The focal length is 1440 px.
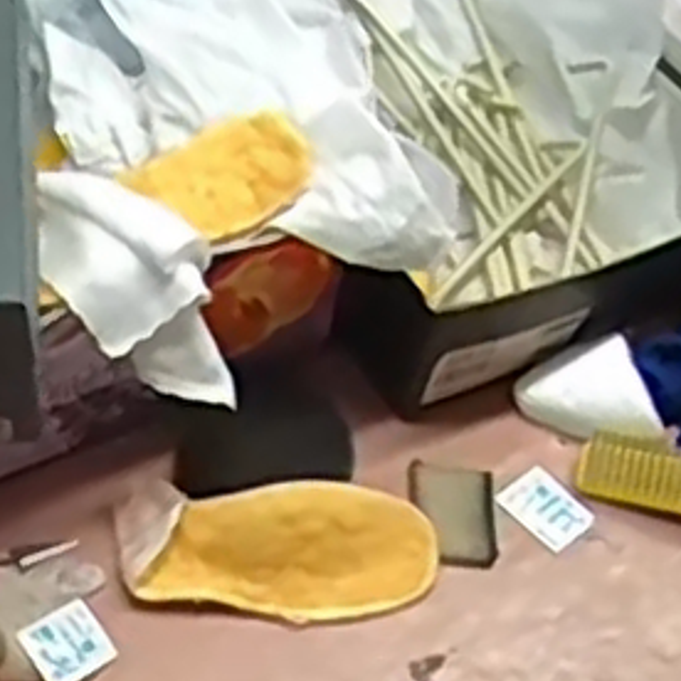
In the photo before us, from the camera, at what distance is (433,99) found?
0.918 meters

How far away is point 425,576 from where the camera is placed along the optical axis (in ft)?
2.512

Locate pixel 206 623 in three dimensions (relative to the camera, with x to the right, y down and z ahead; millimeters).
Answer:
(-69, 145, 736)

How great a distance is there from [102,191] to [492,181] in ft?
1.017

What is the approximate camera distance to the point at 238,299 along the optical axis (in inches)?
29.87

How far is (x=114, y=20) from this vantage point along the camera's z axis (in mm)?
743

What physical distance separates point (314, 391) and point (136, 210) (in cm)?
17.3

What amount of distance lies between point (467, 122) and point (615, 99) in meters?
0.091

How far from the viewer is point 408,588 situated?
76.2cm

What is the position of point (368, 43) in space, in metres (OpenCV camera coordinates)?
(0.017, -0.190, 0.924)

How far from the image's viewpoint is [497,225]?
0.912 metres

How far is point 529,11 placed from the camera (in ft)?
3.051

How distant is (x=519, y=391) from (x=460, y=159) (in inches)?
6.36

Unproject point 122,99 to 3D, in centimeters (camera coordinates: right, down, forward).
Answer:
(-11.5, -12.8, 75.2)

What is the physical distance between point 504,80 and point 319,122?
243mm

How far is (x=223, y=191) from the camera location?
72.4 centimetres

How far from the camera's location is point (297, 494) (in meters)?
0.742

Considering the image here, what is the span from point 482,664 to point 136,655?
177 millimetres
